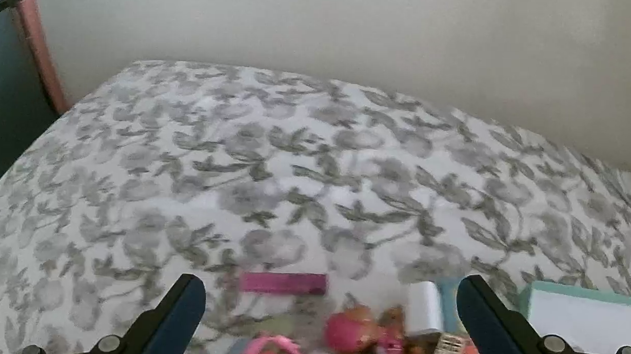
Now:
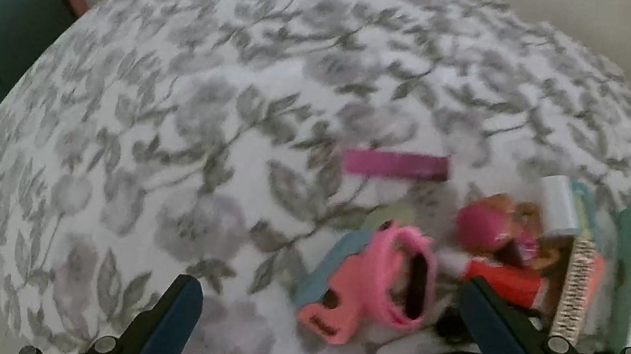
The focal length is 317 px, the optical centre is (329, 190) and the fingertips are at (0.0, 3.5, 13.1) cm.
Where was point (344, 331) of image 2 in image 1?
out of view
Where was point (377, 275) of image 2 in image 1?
out of view
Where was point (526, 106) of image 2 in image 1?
[416, 210]
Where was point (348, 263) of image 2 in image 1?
out of view
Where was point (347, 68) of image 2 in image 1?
[252, 198]
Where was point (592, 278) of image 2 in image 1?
out of view
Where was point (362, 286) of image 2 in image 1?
out of view
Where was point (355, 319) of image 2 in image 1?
out of view
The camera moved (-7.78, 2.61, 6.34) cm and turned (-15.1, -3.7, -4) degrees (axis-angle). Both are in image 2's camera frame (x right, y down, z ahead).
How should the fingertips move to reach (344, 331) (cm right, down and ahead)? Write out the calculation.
Same point in image 1: out of view, so can't triangulate
Depth by eye ~ 16.6 cm
Right of the camera ~ 0.9 cm
Down from the camera ~ 8.0 cm
Offset = (right, down, depth) - fingertips = (0.9, 8.0, 16.6) - (0.0, 3.5, 13.1) = (0.9, 4.5, 3.5) cm
If I closed now, would that point be between the fingertips? no
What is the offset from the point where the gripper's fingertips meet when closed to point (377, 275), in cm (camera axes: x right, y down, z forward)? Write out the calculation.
Same point in image 1: out of view, so can't triangulate
Depth by eye ~ 16.3 cm
Right of the camera ~ 2.6 cm
Down from the camera ~ 4.6 cm
Offset = (right, down, depth) - fingertips = (2.6, 4.6, 16.3) - (0.0, 3.5, 13.1) = (2.6, 1.1, 3.2) cm
If I closed now, would that point be between the fingertips? no
